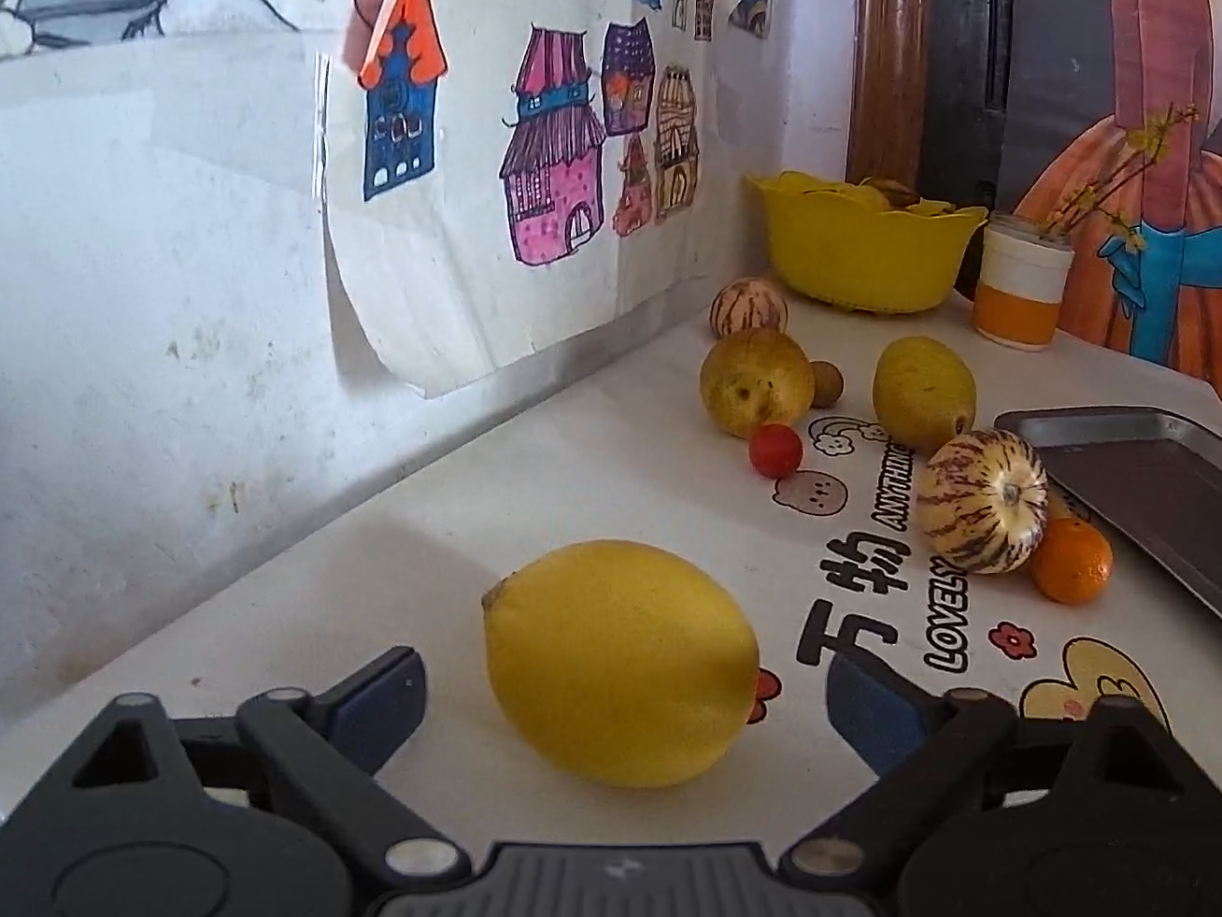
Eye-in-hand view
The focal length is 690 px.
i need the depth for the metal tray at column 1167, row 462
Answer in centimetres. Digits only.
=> 32.4
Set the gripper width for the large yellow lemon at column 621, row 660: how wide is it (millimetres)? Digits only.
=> 57
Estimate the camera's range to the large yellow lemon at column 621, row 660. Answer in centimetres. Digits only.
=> 12.9
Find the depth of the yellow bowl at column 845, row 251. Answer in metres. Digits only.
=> 0.491
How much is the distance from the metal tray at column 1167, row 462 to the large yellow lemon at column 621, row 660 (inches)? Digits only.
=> 15.2
